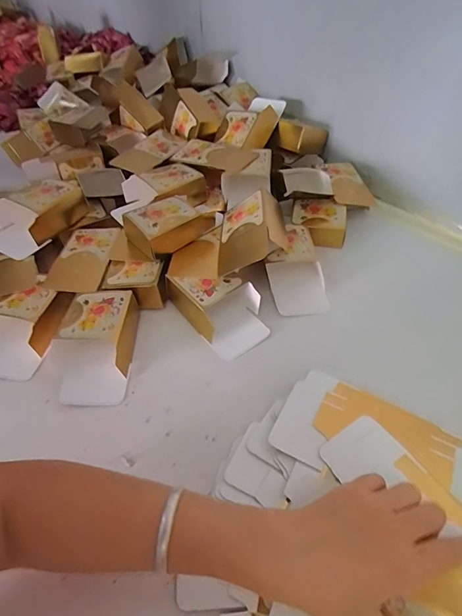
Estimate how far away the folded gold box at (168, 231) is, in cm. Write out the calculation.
Endpoints: (134, 246), (214, 216)
Actual size ≈ 11.4 cm
Size in pixels = √((214 - 134)² + (246 - 216)²) = 85 px
Focal length ≈ 400 px
Depth = focal length × actual size / size in pixels = 400 × 11.4 / 85 = 53.6 cm
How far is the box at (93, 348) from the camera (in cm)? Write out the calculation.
Endpoints: (97, 291), (97, 406)
Actual size ≈ 13.1 cm
Size in pixels = 406 - 291 = 115 px
Depth = focal length × actual size / size in pixels = 400 × 13.1 / 115 = 45.6 cm
